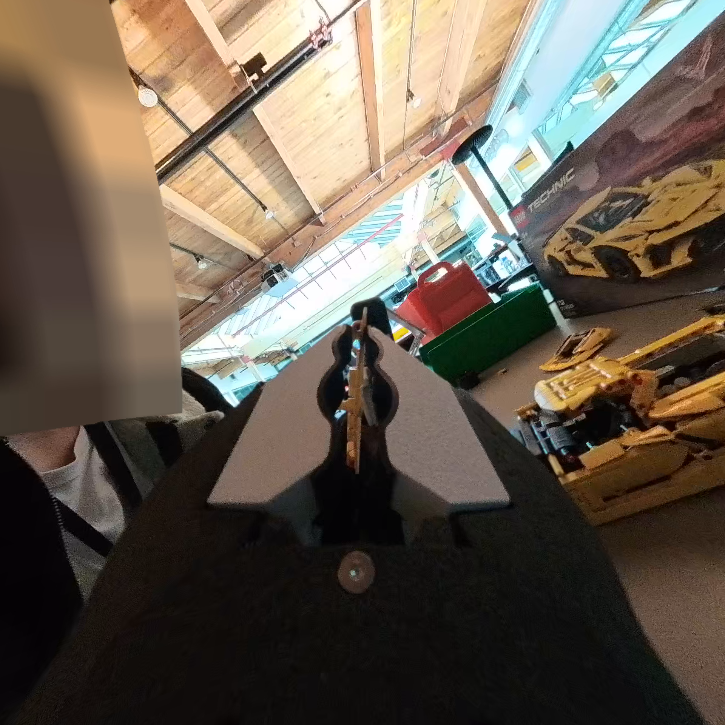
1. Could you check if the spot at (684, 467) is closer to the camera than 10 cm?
no
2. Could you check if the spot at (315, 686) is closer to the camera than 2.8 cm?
no
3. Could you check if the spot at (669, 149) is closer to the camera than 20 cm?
no
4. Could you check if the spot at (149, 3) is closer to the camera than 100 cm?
no
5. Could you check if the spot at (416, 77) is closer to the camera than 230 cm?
no
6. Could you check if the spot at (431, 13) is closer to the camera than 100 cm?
no
